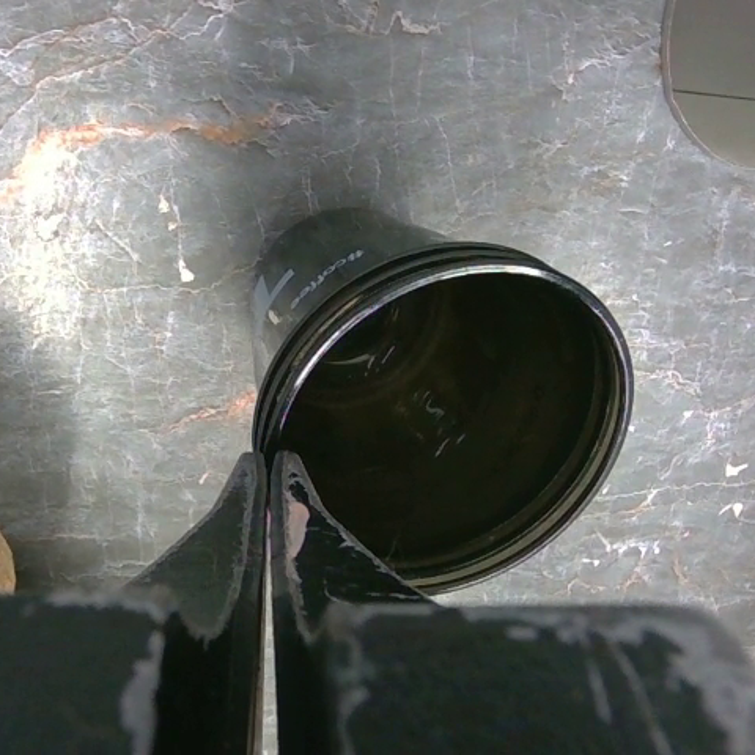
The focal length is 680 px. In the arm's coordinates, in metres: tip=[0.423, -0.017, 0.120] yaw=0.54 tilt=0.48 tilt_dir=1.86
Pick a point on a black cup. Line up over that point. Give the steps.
Black cup: pixel (441, 353)
Where the gripper would land: (232, 312)
Error right in the picture: about 0.058 m
Error up in the picture: about 0.003 m
Picture right, in the arm's axes = (cos(yaw), sin(yaw)) = (cos(0.54), sin(0.54)) = (0.858, 0.514)
Picture up, in the arm's axes = (-sin(yaw), cos(yaw)) = (-0.514, 0.858)
Move = error right * picture right + error up * picture up = 0.058 * (0.858, 0.514) + 0.003 * (-0.514, 0.858) = (0.048, 0.032) m
New position = tip + move = (0.423, -0.017) + (0.048, 0.032) = (0.471, 0.015) m
Distance to move = sqrt(0.048^2 + 0.032^2) = 0.058 m
Lined up before the move (within 0.02 m)? 0.058 >= 0.02, so no
